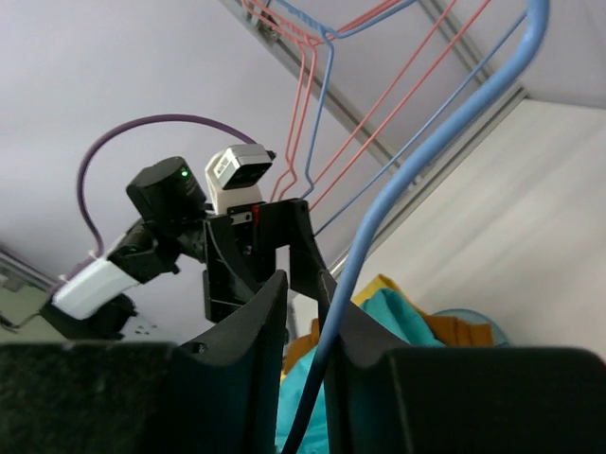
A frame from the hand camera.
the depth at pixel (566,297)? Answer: 45.2 centimeters.
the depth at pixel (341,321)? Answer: 9.1 centimeters.
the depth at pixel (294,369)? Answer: 50.2 centimeters.
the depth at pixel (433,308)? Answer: 60.0 centimeters.
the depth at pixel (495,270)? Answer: 55.6 centimeters.
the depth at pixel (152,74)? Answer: 69.6 centimeters.
